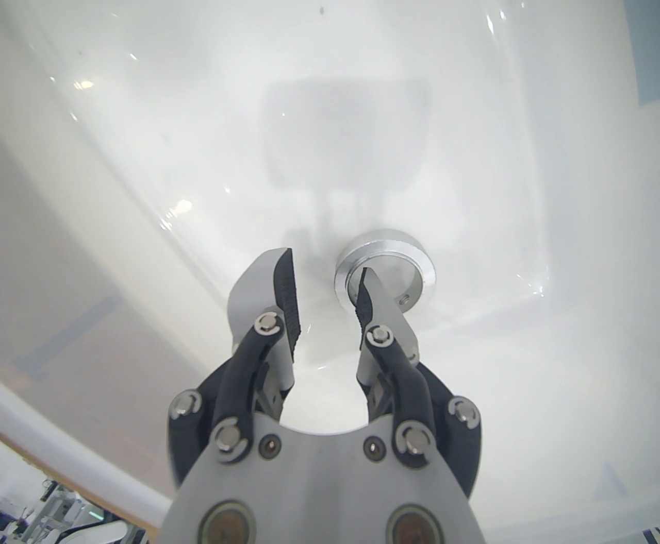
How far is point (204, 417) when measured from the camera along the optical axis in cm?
6.9

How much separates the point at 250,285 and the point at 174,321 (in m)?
0.106

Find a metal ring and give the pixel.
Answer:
(413, 253)

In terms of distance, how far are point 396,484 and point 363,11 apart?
0.145m

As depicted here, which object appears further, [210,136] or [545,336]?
[545,336]

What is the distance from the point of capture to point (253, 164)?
0.113m

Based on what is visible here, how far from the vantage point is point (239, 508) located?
4.8 cm

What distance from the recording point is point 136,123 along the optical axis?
0.109m

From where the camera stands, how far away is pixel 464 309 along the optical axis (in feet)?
0.459

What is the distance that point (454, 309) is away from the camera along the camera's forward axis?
0.140 meters

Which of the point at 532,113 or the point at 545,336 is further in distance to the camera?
the point at 545,336

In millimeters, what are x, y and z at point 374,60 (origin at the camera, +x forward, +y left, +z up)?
(90, -20, 82)

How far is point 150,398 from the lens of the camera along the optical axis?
0.150 metres

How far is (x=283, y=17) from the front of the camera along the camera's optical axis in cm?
8.6

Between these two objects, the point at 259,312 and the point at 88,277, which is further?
the point at 88,277

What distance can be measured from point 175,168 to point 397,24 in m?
0.112

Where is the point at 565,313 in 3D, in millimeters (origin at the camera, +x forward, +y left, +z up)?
(133, -140, -22)

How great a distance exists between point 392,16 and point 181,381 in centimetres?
23.1
